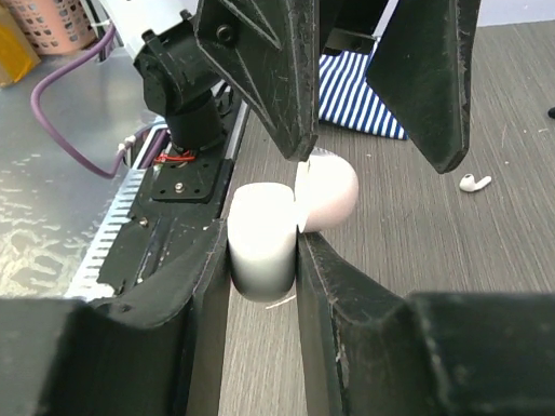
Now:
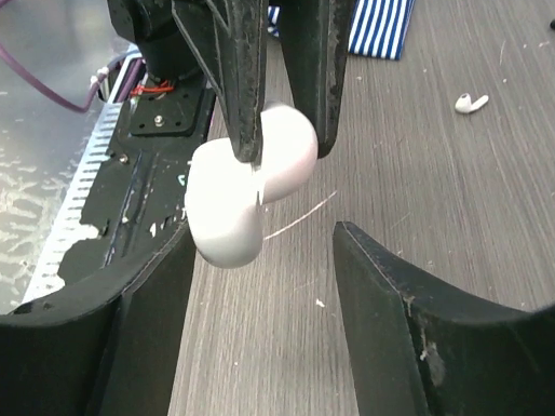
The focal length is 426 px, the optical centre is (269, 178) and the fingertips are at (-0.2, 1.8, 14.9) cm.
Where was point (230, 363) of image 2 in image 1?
out of view
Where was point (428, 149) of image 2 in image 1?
[433, 225]
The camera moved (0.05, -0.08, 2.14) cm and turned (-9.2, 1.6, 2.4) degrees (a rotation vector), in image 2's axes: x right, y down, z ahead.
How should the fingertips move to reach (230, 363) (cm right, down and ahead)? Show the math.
Same point in image 1: out of view, so can't triangulate
Estimated depth ≈ 29.2 cm
Right of the camera = (x − centre x) × depth / focal length = (230 − 269) × 29.2 / 426 = -2.7 cm
Down from the camera = (y − centre y) × depth / focal length = (363 − 178) × 29.2 / 426 = 12.7 cm
Offset = (right, down, depth) − fingertips = (-2.7, 12.7, 29.2) − (-0.2, 1.8, 14.9) = (-2.5, 10.9, 14.3) cm
Between the fingers? no
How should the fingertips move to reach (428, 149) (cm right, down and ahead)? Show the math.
Same point in image 1: (433, 225)
Lens distortion: small
With the camera's turn undone = (433, 225) rotated by (9.2, -1.6, -2.4) degrees = (419, 150)
Disparity in x = 419 − 428 = -9 px, too small to triangulate
Estimated depth ≈ 36.8 cm
Right of the camera = (x − centre x) × depth / focal length = (428 − 269) × 36.8 / 426 = 13.7 cm
Down from the camera = (y − centre y) × depth / focal length = (149 − 178) × 36.8 / 426 = -2.5 cm
Offset = (right, down, depth) − fingertips = (13.7, -2.5, 36.8) − (-0.2, 1.8, 14.9) = (13.9, -4.3, 21.9) cm
Between the fingers? no
